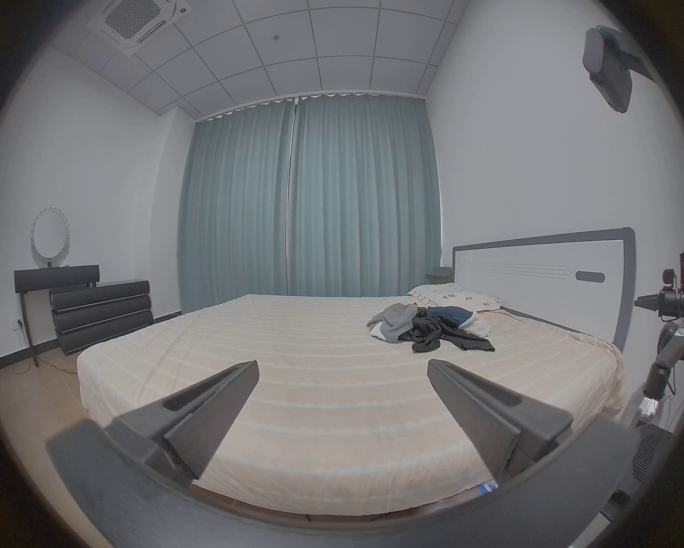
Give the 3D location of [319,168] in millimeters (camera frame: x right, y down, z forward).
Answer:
(-234, -1145, 1849)

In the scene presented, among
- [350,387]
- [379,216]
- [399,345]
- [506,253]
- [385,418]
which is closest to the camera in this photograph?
[385,418]

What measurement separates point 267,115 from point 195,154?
117.5cm

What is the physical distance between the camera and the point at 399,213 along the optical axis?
6.120ft

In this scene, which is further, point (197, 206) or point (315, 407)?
point (197, 206)

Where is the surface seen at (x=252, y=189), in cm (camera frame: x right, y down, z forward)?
(-102.0, -96.3, 189.0)

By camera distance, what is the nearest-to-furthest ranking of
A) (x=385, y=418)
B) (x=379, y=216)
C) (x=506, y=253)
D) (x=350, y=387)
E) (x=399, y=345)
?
(x=385, y=418) < (x=350, y=387) < (x=399, y=345) < (x=506, y=253) < (x=379, y=216)

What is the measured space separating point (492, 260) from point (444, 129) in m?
1.510

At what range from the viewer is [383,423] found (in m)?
0.296

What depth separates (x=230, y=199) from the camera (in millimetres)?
1910

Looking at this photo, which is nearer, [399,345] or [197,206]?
[399,345]

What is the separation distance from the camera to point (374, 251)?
6.190ft

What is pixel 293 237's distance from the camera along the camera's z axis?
1.903m

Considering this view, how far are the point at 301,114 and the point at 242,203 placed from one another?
4.317 feet

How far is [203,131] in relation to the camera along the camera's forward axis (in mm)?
1878

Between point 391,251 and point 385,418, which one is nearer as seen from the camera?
point 385,418

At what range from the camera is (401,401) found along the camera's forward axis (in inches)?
14.00

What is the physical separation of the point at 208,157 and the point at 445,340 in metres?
3.121

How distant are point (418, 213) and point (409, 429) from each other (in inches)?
78.14

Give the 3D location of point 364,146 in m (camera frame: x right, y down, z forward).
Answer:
(0.268, -1.422, 1.822)

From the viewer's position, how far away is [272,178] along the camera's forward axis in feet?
6.141

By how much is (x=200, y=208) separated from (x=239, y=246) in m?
0.829

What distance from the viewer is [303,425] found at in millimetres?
293
